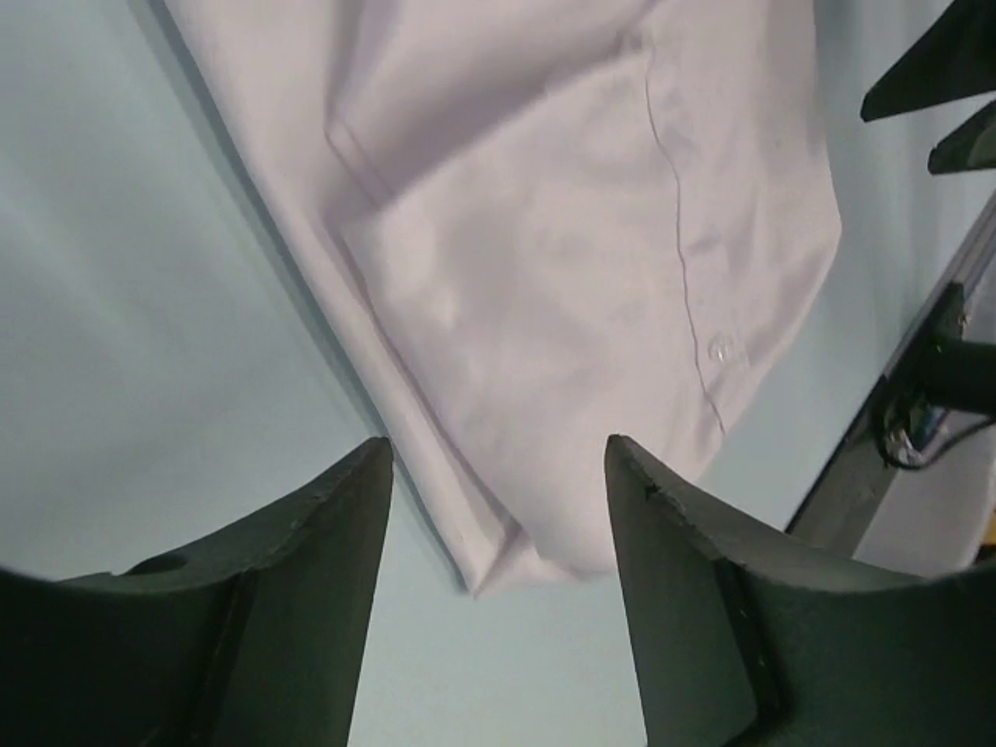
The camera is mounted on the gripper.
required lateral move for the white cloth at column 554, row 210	Right.
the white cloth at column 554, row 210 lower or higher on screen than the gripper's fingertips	Higher.
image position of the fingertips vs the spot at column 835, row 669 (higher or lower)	Higher.
